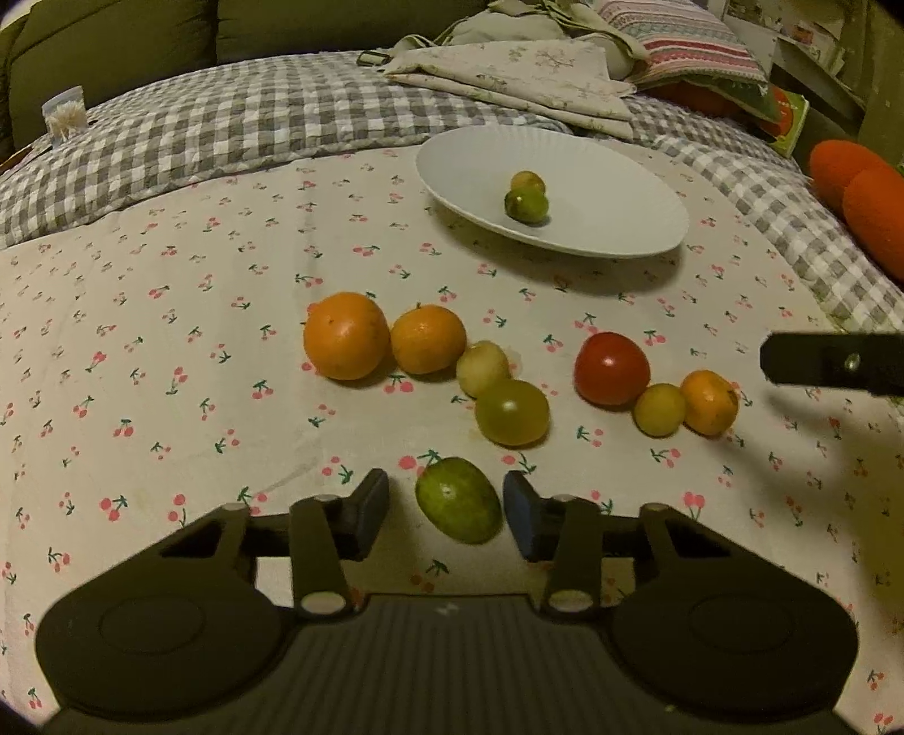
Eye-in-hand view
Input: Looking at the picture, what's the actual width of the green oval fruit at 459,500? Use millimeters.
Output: 37 mm
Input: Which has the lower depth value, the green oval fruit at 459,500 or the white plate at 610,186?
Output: the green oval fruit
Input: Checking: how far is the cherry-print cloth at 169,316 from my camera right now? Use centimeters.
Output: 22.3 cm
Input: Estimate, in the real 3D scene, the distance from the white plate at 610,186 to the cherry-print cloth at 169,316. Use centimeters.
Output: 35.7 cm
